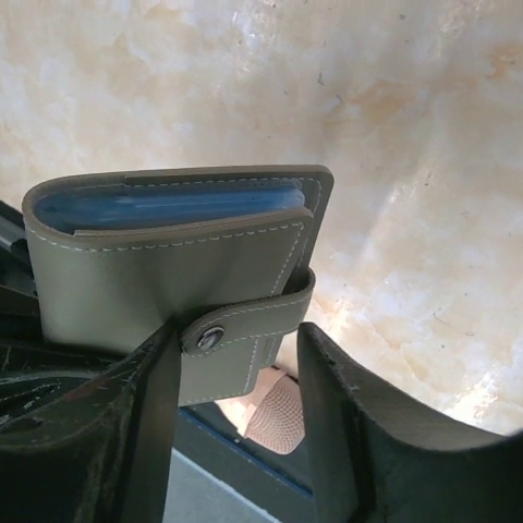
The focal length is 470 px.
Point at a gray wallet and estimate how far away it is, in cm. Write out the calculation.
Position in the image: (213, 275)
Endpoints: (39, 293), (314, 281)
Apparent size = √((314 − 39)² + (293 − 281)²) = 275 px
Actual size ≈ 7.7 cm
Depth = focal length × actual size / apparent size = 470 × 7.7 / 275 = 13.2 cm
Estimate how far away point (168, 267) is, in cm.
11.8
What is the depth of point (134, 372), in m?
0.10
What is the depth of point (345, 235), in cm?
23.6
